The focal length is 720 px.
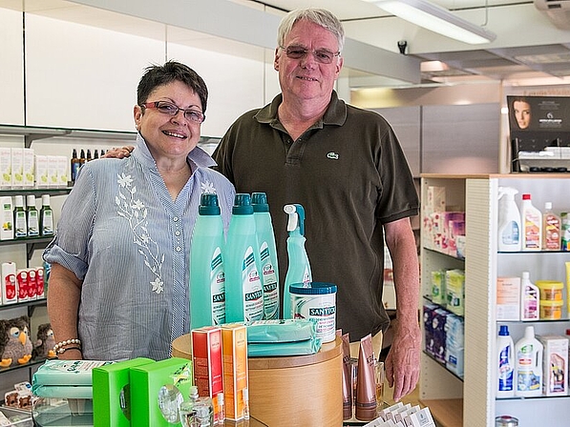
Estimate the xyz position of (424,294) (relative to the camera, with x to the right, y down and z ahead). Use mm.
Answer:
(1109, 650, 5724)

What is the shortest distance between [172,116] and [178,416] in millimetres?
1049

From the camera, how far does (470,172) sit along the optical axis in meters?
8.07

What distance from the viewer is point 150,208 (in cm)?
209

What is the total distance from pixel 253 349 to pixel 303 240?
1.10ft

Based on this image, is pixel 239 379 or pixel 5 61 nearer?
pixel 239 379

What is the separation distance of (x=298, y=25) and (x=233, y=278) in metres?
1.13

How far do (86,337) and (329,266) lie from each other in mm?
841

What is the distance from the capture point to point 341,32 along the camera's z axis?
2.42 metres

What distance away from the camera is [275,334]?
141cm

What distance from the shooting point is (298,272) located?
5.36ft

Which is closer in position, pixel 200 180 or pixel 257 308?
pixel 257 308

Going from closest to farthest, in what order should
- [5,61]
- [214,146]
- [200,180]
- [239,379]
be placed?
[239,379], [200,180], [5,61], [214,146]

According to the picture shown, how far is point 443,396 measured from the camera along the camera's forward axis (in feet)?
18.6

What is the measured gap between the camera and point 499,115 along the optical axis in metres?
8.10

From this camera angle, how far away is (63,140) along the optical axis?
4640 mm

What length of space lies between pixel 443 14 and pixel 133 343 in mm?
4259

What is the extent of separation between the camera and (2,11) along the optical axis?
4119 millimetres

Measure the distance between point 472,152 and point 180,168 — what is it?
644cm

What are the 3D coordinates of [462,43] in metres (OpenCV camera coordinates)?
(1.79, -1.72, 7.25)

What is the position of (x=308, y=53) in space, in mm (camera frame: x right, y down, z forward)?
(78, -526, 2362)

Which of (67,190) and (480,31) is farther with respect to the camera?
(480,31)

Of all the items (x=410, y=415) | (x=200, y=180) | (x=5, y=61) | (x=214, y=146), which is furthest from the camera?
(x=214, y=146)
